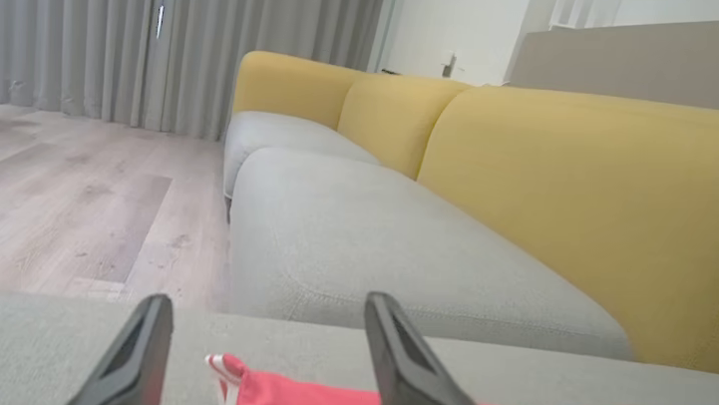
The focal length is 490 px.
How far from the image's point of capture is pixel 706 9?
1591mm

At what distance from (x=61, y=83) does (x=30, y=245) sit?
98.46 inches

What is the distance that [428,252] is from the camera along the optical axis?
791 mm

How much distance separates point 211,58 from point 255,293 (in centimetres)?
311.6

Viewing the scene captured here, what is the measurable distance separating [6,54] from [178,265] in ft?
9.210

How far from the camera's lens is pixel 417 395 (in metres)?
0.078

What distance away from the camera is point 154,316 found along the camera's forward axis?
8.7cm

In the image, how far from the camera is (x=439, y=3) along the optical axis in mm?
2708

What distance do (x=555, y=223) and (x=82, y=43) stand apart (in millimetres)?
3314

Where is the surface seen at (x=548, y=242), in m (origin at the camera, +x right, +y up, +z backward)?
(0.376, -0.086, -1.065)

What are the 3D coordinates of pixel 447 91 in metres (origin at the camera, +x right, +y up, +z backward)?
(0.288, 0.373, -1.813)

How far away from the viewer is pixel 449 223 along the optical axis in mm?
1031

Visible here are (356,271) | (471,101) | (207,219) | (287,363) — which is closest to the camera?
(287,363)

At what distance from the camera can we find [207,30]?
3409 millimetres

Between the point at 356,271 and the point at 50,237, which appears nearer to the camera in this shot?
the point at 356,271

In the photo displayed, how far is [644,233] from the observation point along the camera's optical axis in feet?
2.849

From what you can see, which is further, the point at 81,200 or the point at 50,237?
the point at 81,200

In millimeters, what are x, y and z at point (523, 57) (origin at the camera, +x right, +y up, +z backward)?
(559, 501, -1920)

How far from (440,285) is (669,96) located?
3.009 ft

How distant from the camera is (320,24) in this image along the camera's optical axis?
11.854ft

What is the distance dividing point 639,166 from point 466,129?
0.653 metres

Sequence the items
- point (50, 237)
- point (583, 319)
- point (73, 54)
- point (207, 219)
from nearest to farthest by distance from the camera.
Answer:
point (583, 319) < point (50, 237) < point (207, 219) < point (73, 54)
